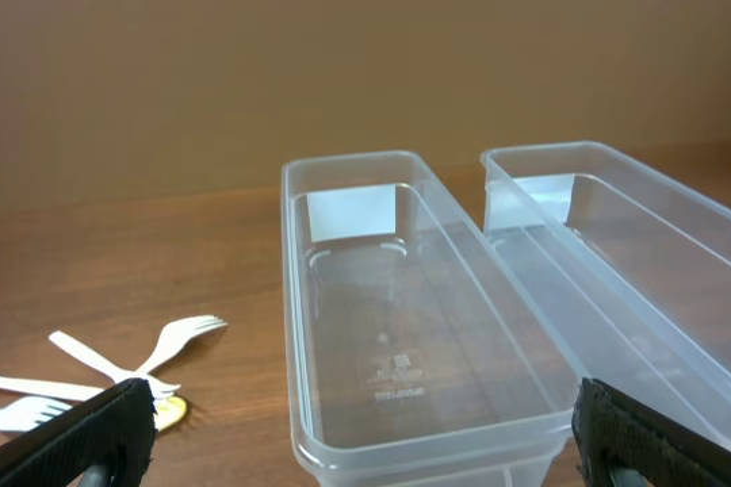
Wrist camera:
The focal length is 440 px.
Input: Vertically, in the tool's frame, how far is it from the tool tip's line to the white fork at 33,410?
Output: Down 15.4 cm.
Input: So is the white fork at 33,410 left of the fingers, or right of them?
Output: Left.
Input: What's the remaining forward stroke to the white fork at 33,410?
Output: 13.9 cm.
